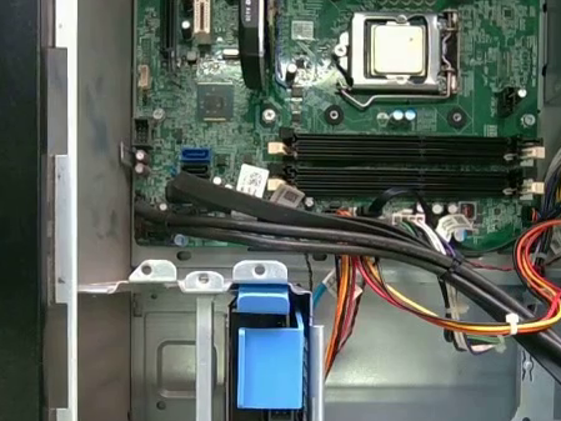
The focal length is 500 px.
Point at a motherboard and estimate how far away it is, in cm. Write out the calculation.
Pixel: (321, 95)
Edges: (134, 113), (537, 113)
Apparent size = 537 - 134 = 403 px
Real size ≈ 24.5 cm
Depth = focal length · real size / apparent size = 500 · 24.5 / 403 = 30.4 cm
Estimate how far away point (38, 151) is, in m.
0.140
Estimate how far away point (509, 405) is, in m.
0.318
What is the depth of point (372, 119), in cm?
29.6
